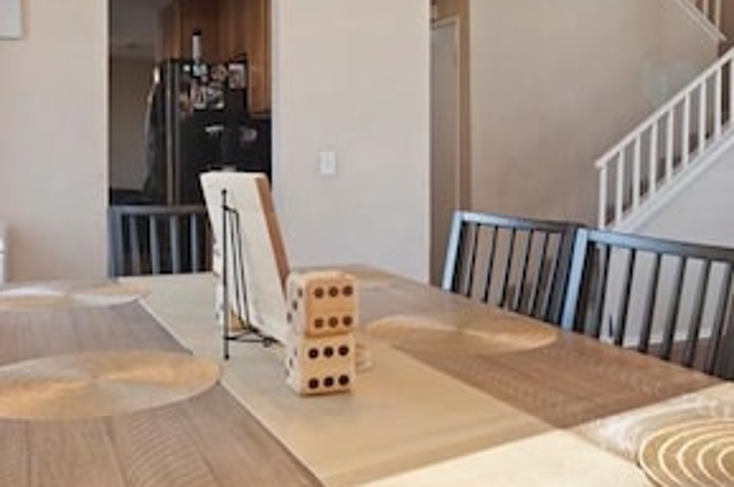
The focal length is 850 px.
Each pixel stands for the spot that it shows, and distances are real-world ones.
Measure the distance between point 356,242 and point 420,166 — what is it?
19.2 inches

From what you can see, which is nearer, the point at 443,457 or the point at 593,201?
the point at 443,457

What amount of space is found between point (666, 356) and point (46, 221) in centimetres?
274

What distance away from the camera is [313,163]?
13.1ft

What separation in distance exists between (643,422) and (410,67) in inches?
123

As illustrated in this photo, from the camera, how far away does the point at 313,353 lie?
4.41ft

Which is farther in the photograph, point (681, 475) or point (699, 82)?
point (699, 82)

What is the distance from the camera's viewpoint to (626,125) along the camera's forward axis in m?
6.28

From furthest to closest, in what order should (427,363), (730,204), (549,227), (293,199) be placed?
1. (730,204)
2. (293,199)
3. (549,227)
4. (427,363)

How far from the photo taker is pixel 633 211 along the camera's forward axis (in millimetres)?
5165

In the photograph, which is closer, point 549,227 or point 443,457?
point 443,457

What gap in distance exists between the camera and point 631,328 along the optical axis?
17.5 ft

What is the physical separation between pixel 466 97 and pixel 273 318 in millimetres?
4611

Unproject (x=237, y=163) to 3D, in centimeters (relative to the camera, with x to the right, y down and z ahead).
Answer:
(-73, -46, 486)

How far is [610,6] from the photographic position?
6092 mm

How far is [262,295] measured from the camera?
1547 mm

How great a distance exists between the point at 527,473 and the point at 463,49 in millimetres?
5076

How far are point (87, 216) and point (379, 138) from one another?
137 centimetres

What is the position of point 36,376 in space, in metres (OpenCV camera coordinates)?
(-0.54, 0.21, 1.45)

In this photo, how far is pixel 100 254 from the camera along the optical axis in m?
3.68

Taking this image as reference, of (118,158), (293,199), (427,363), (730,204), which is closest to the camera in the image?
(427,363)

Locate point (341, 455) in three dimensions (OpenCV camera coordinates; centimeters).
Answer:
(-3, 26, 110)

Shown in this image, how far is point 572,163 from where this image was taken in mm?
6170
